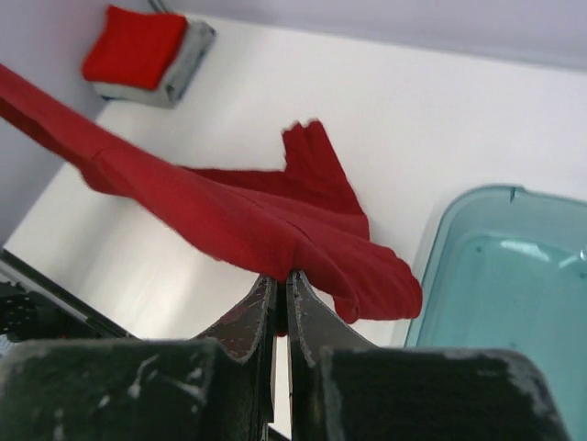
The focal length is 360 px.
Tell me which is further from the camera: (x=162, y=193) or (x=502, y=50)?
(x=502, y=50)

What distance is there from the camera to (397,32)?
0.69m

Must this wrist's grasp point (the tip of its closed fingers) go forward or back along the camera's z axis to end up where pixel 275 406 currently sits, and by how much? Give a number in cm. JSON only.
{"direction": "back", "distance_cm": 7.5}

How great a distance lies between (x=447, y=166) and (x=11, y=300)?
708 millimetres

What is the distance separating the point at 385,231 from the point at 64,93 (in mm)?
784

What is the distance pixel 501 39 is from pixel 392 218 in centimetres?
37.5

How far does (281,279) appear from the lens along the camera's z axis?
124mm

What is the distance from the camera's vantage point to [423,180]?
1.895 ft

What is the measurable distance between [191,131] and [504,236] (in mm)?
606

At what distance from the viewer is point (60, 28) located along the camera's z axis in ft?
2.52

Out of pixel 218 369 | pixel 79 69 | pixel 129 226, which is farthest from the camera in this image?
pixel 79 69

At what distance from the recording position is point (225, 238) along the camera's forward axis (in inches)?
5.66

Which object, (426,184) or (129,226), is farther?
(129,226)

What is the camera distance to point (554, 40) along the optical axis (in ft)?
1.90

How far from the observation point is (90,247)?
0.70 m

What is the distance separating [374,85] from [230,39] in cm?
37.9

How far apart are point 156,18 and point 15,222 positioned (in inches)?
22.23

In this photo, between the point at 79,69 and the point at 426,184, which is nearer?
the point at 426,184

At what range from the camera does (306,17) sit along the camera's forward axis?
2.517ft

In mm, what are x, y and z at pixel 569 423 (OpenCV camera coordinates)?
(325, 234, 419)

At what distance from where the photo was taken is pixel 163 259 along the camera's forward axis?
0.64 m

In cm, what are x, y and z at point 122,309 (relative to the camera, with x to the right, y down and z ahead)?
(-30.0, 15.0, 62.6)

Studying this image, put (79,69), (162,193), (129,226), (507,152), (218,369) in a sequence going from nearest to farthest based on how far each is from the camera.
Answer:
(218,369), (162,193), (507,152), (129,226), (79,69)

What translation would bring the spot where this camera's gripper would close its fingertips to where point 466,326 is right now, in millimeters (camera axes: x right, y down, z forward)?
(238, 119, 334)

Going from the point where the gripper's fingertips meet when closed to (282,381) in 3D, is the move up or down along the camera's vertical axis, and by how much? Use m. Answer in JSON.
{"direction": "down", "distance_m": 0.025}

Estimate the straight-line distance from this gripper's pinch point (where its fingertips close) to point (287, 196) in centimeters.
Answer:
47.5

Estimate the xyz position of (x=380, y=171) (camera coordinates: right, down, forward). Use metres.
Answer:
(0.146, -0.088, 0.604)
